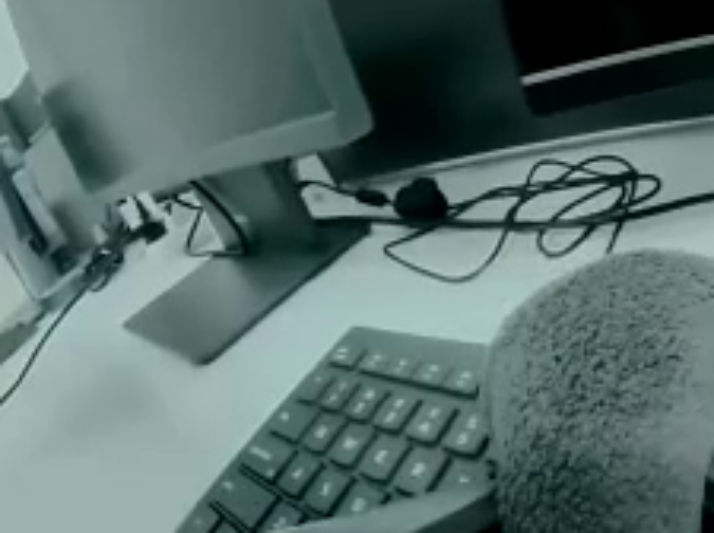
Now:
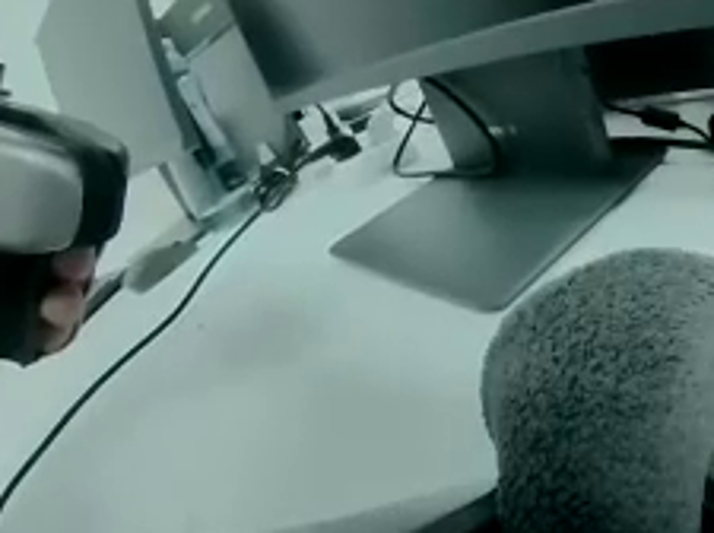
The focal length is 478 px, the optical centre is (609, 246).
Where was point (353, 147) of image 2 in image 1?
[160, 230]
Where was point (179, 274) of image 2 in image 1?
[20, 352]
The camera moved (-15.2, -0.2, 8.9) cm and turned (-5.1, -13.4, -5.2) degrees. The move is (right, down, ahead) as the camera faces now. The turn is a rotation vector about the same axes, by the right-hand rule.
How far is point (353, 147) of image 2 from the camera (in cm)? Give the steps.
Match in image 1: (160, 230)
Lens distortion: too large to triangulate
Depth ≈ 53.8 cm
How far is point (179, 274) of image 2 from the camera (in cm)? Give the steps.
Match in image 1: (20, 352)
Lens distortion: too large to triangulate
Depth ≈ 45.3 cm
